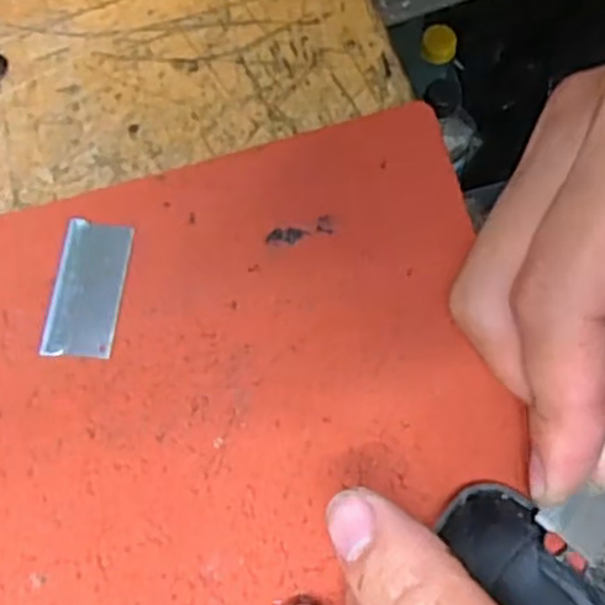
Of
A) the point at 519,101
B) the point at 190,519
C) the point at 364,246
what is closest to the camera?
the point at 190,519

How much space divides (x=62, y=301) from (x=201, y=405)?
0.162ft

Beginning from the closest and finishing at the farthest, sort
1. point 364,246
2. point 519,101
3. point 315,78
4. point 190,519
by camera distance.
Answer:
point 190,519 < point 364,246 < point 315,78 < point 519,101

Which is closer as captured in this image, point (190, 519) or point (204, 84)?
point (190, 519)

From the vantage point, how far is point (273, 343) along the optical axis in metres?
0.208

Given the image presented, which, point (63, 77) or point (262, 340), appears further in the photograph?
point (63, 77)

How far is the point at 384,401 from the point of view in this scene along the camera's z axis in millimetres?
198

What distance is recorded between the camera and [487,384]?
0.197 metres

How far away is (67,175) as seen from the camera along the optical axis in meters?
0.242

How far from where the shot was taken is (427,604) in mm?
129

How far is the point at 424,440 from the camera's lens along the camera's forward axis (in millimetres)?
194

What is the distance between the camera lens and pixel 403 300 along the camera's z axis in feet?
0.681

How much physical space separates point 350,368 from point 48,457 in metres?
0.079

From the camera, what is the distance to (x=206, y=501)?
0.641ft

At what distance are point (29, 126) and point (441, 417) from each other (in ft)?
0.495

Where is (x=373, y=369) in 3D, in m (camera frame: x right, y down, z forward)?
(0.018, 0.017, 0.202)

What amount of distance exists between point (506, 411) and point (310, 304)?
0.186ft

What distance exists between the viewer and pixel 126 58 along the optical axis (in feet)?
0.837

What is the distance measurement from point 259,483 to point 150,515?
0.091ft

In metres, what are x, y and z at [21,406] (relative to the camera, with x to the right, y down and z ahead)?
(-0.072, 0.027, 0.211)

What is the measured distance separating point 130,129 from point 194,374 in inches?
3.25

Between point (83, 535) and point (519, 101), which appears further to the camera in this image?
point (519, 101)

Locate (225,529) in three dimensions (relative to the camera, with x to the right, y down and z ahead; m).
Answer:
(-0.018, 0.054, 0.192)
